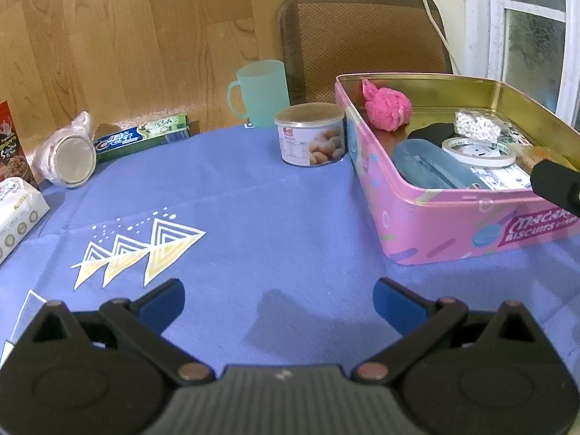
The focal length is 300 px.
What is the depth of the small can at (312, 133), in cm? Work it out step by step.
Real size ≈ 7.8 cm
Opposite edges: (278, 139), (344, 128)
Size in the image = sqrt((344 - 278)^2 + (139 - 128)^2) = 67 px
Depth = focal length * real size / size in the image = 300 * 7.8 / 67 = 34.9 cm
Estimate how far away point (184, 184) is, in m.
0.36
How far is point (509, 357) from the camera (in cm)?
5.2
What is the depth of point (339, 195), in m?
0.30
